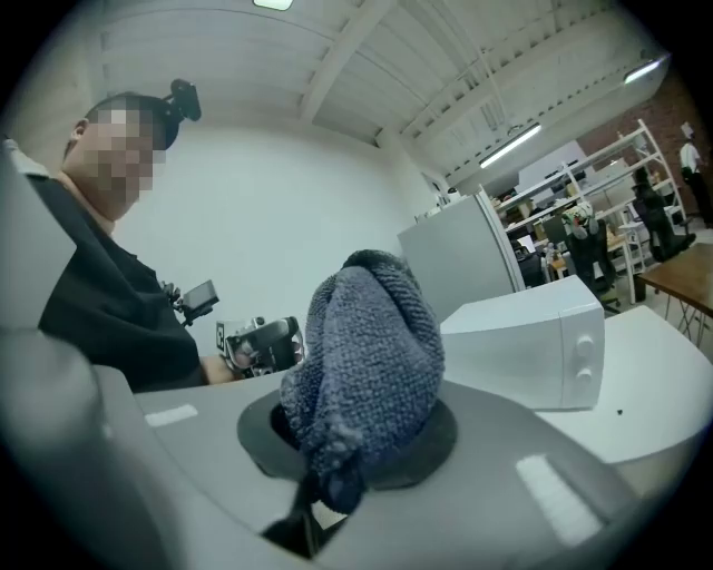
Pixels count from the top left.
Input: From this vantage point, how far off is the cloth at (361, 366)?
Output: 5.7 centimetres
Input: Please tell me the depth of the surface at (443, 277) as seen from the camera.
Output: 83.6 centimetres
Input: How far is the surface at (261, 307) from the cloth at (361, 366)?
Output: 67.4 centimetres
